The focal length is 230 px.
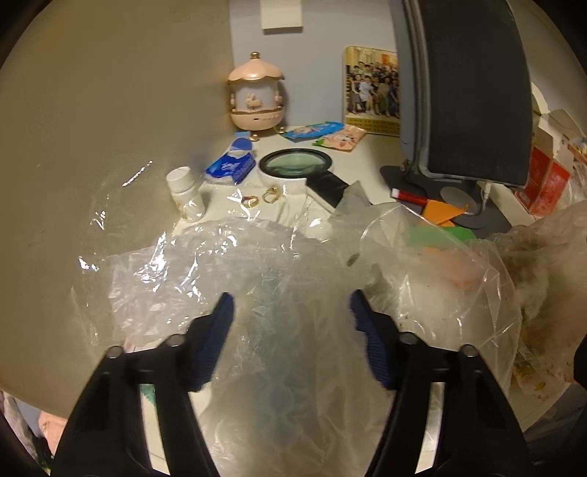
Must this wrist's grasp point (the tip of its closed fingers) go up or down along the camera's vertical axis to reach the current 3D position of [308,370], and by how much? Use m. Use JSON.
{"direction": "down", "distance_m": 0.058}

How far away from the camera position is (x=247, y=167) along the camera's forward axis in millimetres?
323

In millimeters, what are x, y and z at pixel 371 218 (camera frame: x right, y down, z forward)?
(47, -11, 128)

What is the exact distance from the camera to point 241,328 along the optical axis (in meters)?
0.16

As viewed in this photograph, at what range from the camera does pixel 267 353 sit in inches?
5.76

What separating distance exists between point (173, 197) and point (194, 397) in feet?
0.67

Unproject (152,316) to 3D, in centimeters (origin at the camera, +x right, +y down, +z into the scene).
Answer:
(-12.2, 6.9, 16.1)

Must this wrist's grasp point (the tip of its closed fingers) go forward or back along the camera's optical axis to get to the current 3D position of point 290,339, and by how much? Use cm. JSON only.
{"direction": "forward", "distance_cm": 2.2}

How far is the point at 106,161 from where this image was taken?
13.0cm

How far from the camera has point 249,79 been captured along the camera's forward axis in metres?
0.33

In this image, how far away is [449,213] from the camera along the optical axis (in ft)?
0.71

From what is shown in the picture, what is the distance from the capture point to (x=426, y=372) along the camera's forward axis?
0.05m

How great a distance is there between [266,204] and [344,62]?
0.37m

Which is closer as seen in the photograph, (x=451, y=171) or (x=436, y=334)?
(x=436, y=334)

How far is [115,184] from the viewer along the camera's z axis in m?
0.14

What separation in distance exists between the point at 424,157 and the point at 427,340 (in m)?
0.17

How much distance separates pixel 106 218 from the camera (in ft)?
0.45

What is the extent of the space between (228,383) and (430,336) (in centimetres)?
16.1

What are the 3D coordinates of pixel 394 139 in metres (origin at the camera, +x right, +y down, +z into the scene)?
(0.227, -0.217, 0.428)

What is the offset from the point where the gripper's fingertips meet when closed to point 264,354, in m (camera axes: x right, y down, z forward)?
(-0.019, 0.049, 0.015)

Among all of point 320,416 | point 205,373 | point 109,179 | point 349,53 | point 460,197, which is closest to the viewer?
point 205,373

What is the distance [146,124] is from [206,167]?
0.15 m

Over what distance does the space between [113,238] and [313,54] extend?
48.7 centimetres

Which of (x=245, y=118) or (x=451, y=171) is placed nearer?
(x=451, y=171)

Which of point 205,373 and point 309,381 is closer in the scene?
point 205,373

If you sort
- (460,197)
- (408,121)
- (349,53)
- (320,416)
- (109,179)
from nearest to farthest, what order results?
(320,416) → (109,179) → (408,121) → (460,197) → (349,53)

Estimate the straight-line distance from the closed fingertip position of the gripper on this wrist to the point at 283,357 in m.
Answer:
0.05
